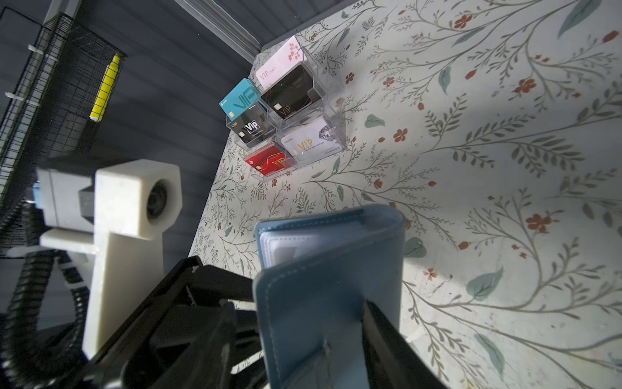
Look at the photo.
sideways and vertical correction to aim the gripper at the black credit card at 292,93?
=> Slide 0.7cm left and 6.1cm up.
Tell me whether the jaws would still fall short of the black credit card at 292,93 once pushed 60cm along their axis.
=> No
